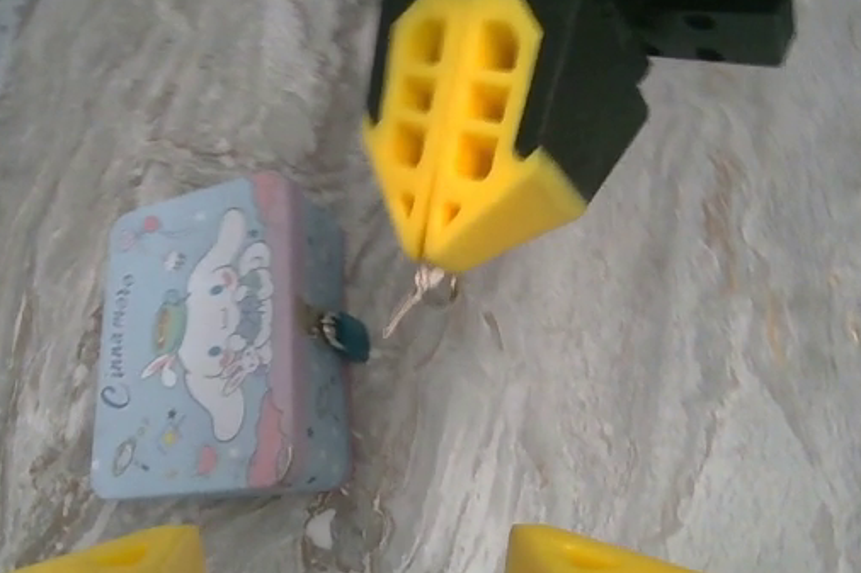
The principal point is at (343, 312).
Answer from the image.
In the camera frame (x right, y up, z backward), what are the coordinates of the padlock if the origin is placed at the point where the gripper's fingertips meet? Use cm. (-0.1, 2.1, -28.5)
